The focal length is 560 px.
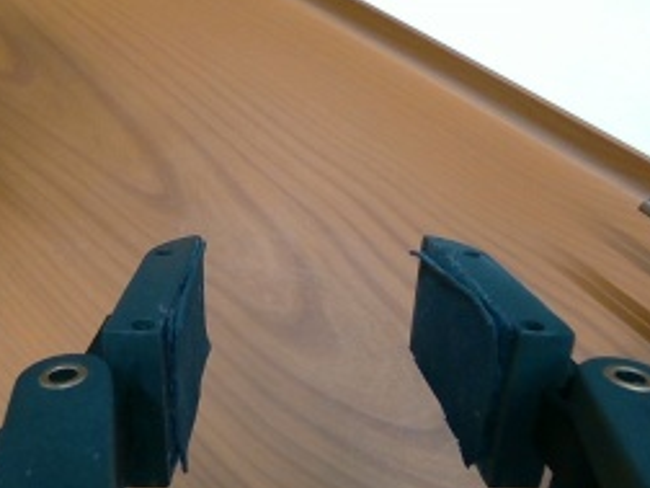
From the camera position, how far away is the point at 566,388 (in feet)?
0.254

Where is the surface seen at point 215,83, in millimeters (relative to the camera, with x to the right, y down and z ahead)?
(-49, -71, 247)

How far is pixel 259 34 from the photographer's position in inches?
10.66

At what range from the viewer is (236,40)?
0.267 m

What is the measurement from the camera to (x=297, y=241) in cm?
20.4

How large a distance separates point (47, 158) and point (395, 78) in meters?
0.156

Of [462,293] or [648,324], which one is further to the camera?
[648,324]

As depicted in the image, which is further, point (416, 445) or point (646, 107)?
point (646, 107)

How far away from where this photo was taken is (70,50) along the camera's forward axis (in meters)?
0.249

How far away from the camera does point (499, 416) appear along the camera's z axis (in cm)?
8.0

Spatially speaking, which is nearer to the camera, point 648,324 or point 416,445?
point 416,445

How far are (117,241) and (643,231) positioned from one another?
0.648 feet

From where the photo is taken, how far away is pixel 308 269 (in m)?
0.198

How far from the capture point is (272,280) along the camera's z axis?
19.3 cm

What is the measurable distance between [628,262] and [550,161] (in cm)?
5.2

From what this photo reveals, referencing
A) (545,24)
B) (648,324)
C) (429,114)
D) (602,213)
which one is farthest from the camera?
(545,24)

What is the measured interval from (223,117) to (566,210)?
0.142 metres

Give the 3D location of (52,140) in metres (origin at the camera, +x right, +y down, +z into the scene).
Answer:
(-0.110, -0.042, 0.217)

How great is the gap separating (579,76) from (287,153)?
0.503 ft

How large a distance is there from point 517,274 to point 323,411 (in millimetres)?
88

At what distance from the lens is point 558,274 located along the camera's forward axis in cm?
21.0

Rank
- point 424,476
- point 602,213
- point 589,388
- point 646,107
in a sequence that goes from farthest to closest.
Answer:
point 646,107 > point 602,213 > point 424,476 > point 589,388

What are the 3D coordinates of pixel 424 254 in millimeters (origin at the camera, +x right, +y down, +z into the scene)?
(17, 2, 101)
